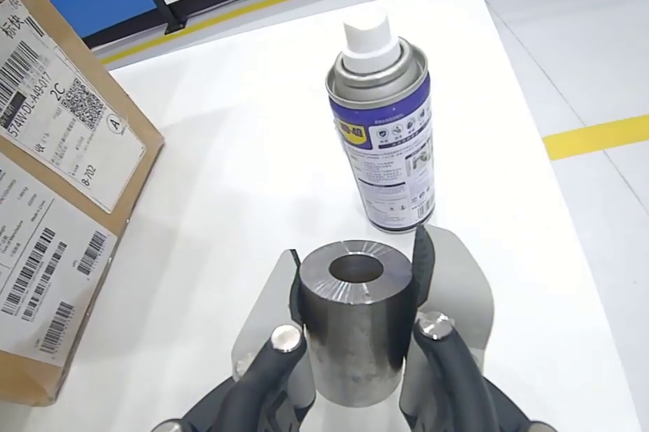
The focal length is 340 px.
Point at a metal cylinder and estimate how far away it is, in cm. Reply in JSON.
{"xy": [356, 298], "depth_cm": 9.4}
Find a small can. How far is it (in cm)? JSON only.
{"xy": [378, 81], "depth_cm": 12.9}
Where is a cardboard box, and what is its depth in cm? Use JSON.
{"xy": [44, 154], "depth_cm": 20.2}
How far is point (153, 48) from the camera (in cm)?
191.3
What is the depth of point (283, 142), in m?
0.28
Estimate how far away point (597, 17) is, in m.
1.23
